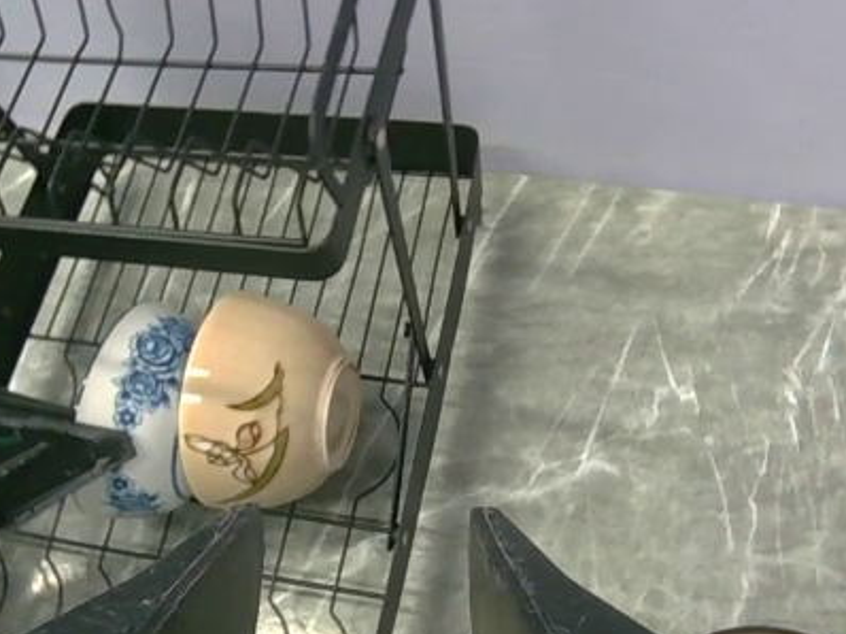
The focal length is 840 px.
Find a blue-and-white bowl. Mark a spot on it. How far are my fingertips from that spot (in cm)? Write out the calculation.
Where the fingertips would meet: pixel (360, 526), depth ≈ 14.9 cm
Blue-and-white bowl: pixel (130, 392), depth ≈ 40.3 cm
Ahead = object depth − fingertip depth = 40.3 − 14.9 = 25.4 cm
Right of the fingertips ≈ -12.0 cm
Down from the fingertips ≈ -3.3 cm
Distance = √(ahead² + right² + down²) = √(25.4² + (-12.0)² + (-3.3)²) = 28.3 cm
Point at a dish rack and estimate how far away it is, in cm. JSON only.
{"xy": [168, 84], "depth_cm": 56.7}
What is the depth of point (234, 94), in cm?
55.9
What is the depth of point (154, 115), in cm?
52.9
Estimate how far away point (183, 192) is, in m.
0.603
